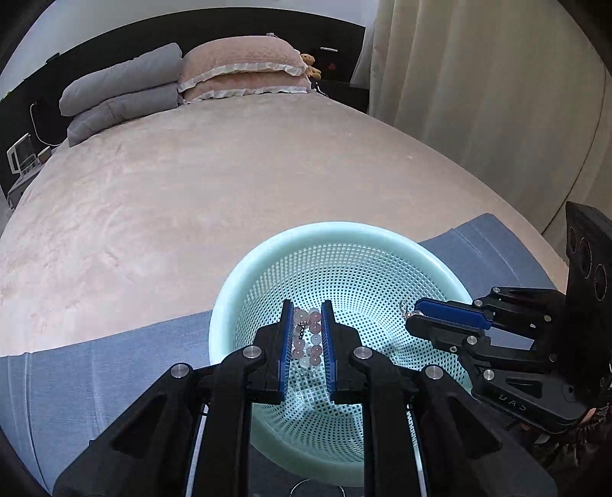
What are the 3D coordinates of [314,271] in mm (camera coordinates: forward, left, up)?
(222, -7, -21)

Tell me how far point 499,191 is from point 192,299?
49.95 inches

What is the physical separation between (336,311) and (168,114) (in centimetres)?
95.0

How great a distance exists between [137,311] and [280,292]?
157 millimetres

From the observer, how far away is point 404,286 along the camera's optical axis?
0.704 ft

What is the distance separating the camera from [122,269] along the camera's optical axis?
225 mm

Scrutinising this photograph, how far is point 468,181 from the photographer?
530 mm

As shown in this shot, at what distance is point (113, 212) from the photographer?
11.51 inches

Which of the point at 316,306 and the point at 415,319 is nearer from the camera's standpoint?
the point at 415,319

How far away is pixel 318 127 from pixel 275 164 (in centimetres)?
28.8

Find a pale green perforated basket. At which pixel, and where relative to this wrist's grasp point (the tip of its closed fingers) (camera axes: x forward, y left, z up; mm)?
[344, 229], offset (78, -34, 53)

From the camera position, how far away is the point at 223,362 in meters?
0.073

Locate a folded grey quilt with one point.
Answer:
(122, 91)

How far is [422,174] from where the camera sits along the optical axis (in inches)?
19.22

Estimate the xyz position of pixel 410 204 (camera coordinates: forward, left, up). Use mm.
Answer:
(382, -184, 79)

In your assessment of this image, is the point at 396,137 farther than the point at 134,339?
Yes

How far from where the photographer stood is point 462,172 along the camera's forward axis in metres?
0.569

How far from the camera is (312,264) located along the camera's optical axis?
0.216 meters

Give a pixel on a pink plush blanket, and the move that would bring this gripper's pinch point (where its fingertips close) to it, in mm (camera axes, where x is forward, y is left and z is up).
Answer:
[229,190], offset (221, 122, 127)

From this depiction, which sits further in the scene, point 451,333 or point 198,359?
point 198,359
